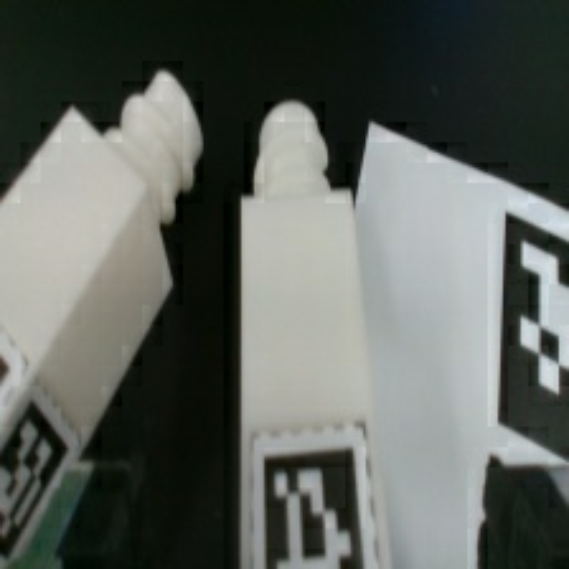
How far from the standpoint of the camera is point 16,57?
168mm

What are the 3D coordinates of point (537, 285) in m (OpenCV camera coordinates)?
(0.084, 0.001, 0.137)

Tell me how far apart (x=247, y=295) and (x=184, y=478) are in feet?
0.13

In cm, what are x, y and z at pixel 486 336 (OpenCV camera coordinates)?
(6.4, 1.0, 13.0)

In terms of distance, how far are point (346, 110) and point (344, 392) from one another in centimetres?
8.8

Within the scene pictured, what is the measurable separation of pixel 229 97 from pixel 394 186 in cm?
6.8

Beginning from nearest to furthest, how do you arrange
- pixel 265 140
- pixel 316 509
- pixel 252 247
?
1. pixel 316 509
2. pixel 252 247
3. pixel 265 140

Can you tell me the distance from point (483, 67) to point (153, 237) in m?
0.14

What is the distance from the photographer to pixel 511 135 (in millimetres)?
158

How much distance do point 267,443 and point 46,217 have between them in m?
0.07

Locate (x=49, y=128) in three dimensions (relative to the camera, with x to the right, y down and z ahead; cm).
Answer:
(-9.3, -3.3, 15.6)

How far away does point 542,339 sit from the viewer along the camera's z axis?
130 millimetres

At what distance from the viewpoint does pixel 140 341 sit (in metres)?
0.13

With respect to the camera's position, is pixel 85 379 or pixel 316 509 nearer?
pixel 316 509

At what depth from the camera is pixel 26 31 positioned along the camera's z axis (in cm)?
17.3

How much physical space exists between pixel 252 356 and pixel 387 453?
4.8 cm

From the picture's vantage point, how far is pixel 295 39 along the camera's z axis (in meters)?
0.17

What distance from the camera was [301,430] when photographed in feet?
0.29

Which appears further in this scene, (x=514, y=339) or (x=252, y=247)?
(x=514, y=339)

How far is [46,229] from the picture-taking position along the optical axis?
103 mm

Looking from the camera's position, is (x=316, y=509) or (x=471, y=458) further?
(x=471, y=458)

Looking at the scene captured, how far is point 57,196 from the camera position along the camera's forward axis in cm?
10.7

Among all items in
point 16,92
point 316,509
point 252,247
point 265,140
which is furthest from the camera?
point 16,92
